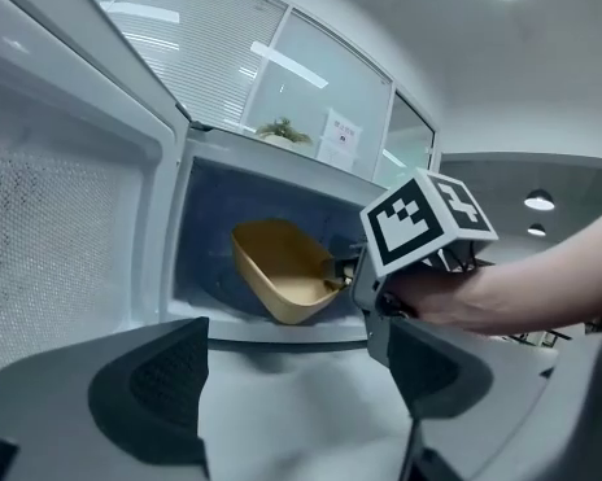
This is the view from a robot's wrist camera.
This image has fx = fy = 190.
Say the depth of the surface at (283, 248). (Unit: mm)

approx. 326 mm

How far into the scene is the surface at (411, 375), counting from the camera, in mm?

approx. 64 mm

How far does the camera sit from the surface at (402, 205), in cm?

approx. 14.0 cm

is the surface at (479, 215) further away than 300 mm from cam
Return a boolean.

false

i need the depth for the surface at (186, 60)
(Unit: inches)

approx. 28.3 in

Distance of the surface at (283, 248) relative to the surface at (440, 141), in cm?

approx. 265.1 cm

